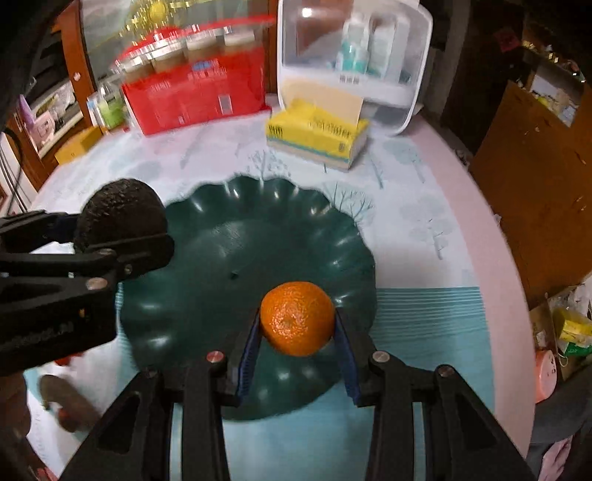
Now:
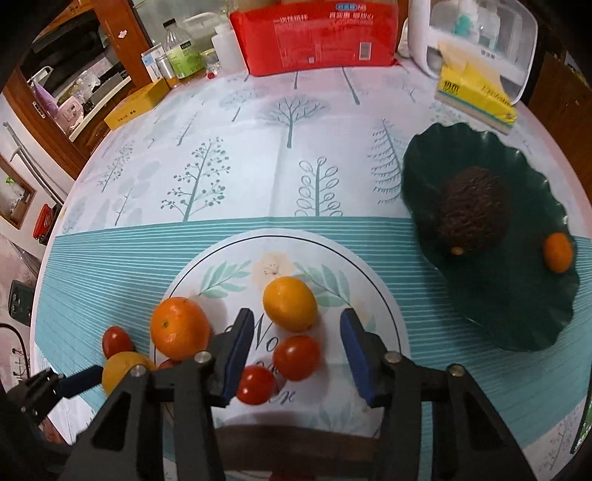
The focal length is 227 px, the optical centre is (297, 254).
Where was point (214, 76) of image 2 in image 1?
[128, 130]
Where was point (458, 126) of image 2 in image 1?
[233, 180]
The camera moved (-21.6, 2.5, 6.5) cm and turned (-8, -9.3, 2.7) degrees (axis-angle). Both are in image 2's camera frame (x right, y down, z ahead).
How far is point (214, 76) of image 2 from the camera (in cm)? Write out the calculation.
Match in image 1: (128, 130)
Lens distortion: too large to triangulate
Depth ~ 36.6 cm
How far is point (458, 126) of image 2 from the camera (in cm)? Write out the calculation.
Match in image 1: (233, 180)
Lens distortion: too large to triangulate
Depth ~ 17.1 cm
